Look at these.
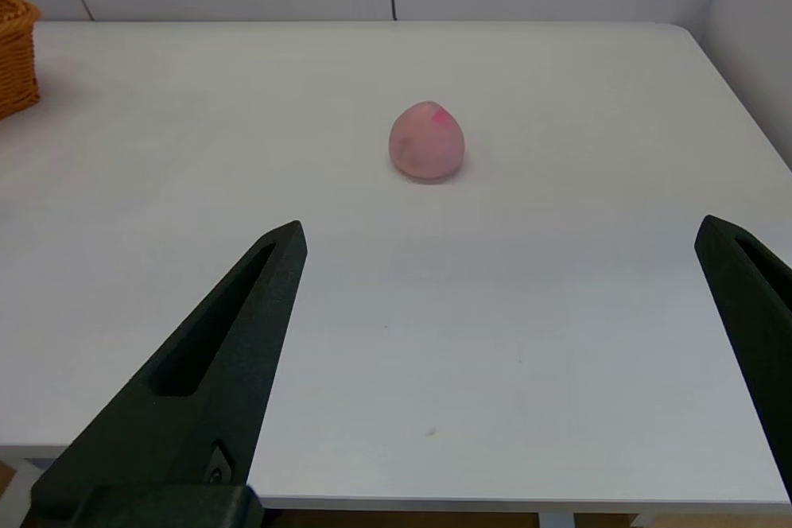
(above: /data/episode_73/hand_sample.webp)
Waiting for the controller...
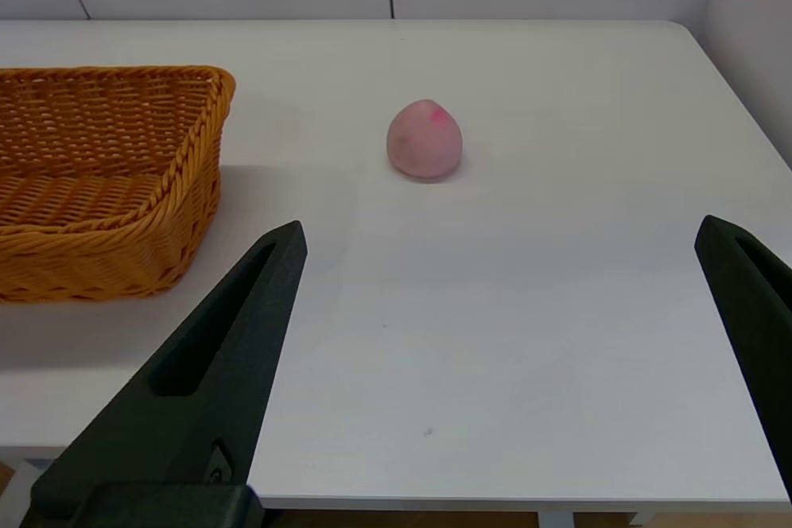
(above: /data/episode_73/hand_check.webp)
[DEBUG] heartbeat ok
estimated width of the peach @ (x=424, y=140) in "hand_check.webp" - 6 cm
